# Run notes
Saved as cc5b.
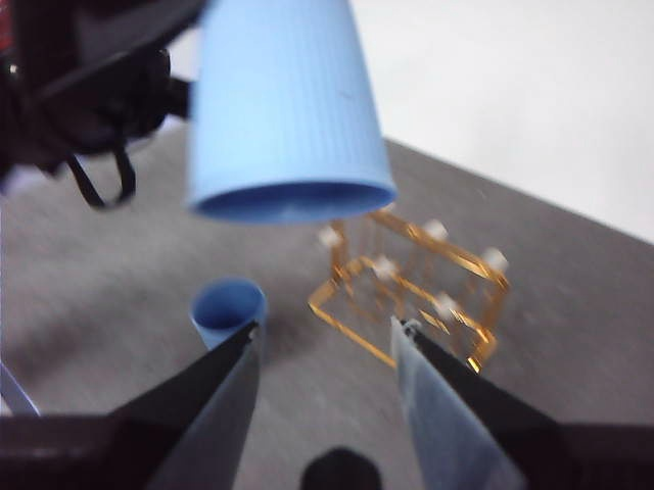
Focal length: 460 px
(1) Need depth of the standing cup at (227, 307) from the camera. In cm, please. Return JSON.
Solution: {"value_cm": 56.7}
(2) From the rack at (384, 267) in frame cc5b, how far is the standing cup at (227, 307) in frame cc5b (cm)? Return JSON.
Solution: {"value_cm": 20.1}
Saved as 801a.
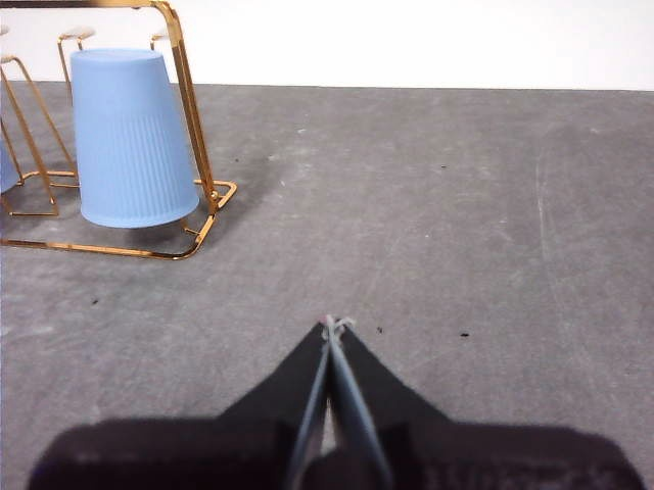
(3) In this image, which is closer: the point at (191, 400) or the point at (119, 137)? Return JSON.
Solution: {"value": "point at (191, 400)"}
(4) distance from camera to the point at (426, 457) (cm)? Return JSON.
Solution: {"value_cm": 5.3}
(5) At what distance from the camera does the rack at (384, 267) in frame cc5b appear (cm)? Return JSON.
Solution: {"value_cm": 51.9}
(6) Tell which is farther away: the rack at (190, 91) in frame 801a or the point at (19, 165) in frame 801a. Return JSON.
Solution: {"value": "point at (19, 165) in frame 801a"}
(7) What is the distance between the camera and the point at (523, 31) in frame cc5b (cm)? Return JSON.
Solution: {"value_cm": 69.9}
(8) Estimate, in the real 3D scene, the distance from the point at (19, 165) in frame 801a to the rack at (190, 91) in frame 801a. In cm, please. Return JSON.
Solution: {"value_cm": 28.1}
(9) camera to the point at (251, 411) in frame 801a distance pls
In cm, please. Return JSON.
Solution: {"value_cm": 8.0}
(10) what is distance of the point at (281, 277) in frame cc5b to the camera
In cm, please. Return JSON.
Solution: {"value_cm": 68.8}
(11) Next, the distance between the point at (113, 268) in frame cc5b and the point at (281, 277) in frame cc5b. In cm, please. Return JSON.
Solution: {"value_cm": 25.4}
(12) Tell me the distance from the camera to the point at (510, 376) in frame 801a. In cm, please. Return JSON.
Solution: {"value_cm": 26.0}
